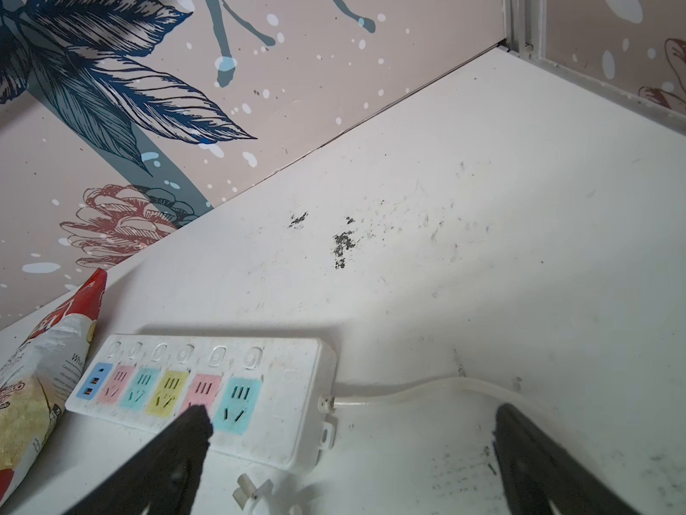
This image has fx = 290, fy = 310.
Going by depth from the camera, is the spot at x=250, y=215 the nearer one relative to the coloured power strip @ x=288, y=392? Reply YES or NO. NO.
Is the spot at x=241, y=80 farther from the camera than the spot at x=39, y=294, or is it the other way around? The spot at x=39, y=294.
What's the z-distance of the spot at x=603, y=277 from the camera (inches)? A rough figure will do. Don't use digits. Seven inches.
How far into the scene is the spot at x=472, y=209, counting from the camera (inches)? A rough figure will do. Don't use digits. Ten inches.
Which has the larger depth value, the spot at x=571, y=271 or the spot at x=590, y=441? The spot at x=571, y=271.
